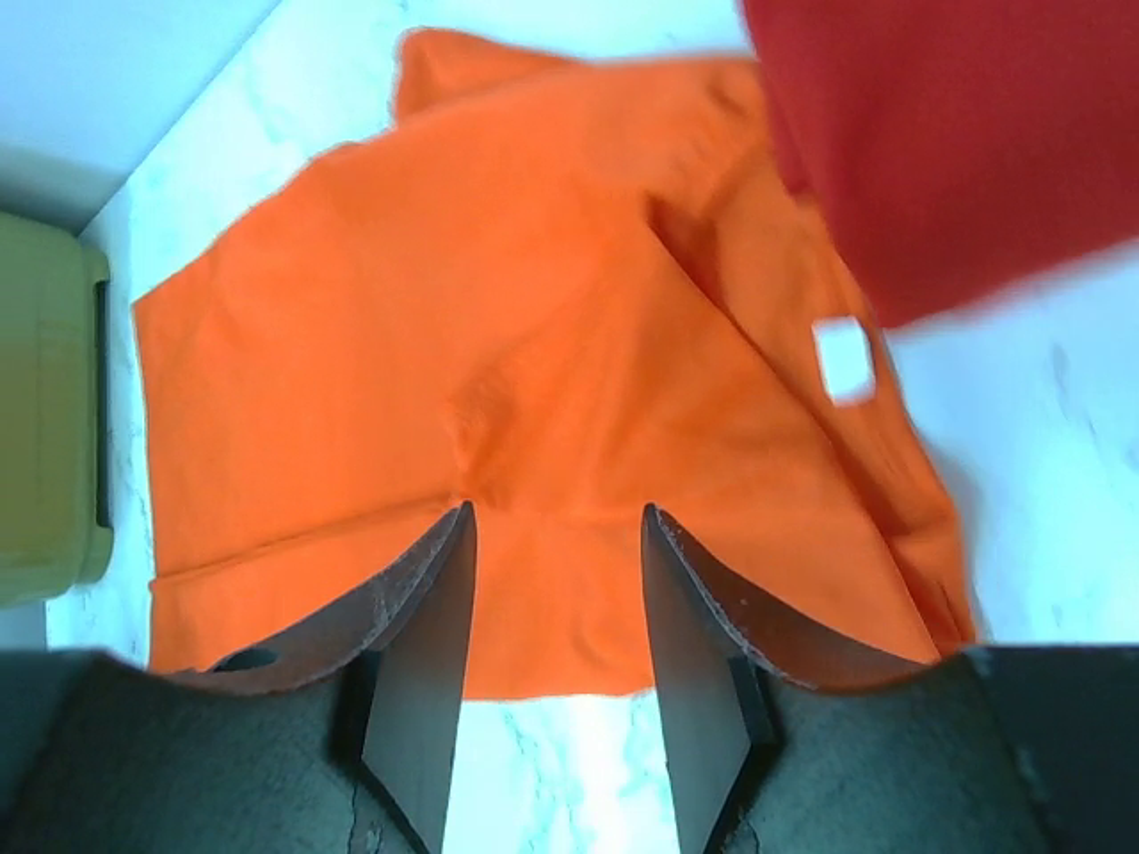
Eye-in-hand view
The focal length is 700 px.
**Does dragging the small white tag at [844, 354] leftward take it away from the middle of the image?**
no

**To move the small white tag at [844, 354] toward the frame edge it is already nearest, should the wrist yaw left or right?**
left

